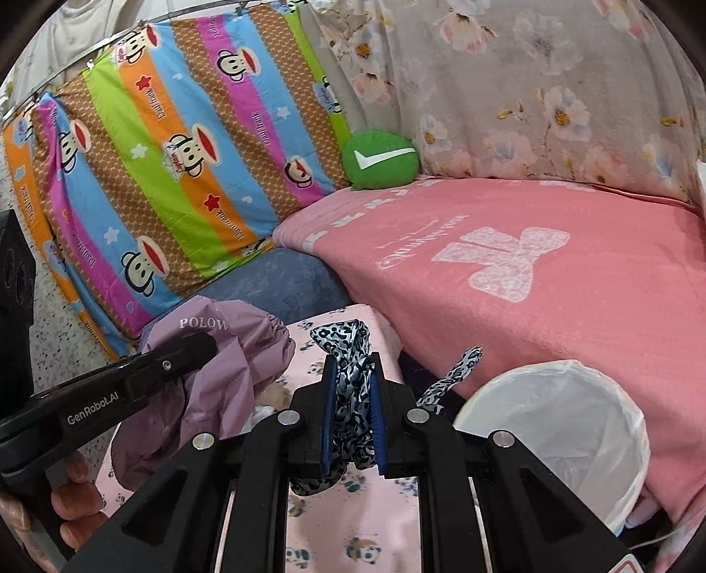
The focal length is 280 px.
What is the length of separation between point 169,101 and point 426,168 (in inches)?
43.92

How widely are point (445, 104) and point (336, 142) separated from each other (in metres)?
0.542

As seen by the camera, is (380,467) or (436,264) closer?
(380,467)

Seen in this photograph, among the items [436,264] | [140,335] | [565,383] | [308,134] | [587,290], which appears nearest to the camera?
[565,383]

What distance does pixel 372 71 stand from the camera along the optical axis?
923mm

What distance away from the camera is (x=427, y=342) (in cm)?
52.6

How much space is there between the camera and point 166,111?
0.677 meters

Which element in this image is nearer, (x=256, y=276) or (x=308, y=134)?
(x=256, y=276)

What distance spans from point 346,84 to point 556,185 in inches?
38.43

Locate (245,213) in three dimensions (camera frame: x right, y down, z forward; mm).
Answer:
(-424, -292, 1016)

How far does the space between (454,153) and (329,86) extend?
0.649 m

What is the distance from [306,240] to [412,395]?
85.3 cm

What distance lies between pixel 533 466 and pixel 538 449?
1.381ft

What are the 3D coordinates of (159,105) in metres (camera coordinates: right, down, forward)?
(-0.691, -0.662, 0.651)

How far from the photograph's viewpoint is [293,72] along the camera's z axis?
0.925m

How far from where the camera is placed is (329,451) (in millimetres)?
67

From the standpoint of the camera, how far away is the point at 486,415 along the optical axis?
29.4 cm

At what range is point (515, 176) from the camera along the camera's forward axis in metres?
0.825

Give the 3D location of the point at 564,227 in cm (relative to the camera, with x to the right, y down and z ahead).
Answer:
(45.6, -13.3, 46.3)

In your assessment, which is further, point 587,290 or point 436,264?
point 436,264

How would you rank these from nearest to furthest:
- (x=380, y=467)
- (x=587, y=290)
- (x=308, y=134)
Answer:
(x=380, y=467)
(x=587, y=290)
(x=308, y=134)

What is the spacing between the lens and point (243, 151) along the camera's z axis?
3.019 feet

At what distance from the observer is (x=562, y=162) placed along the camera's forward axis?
0.632 meters
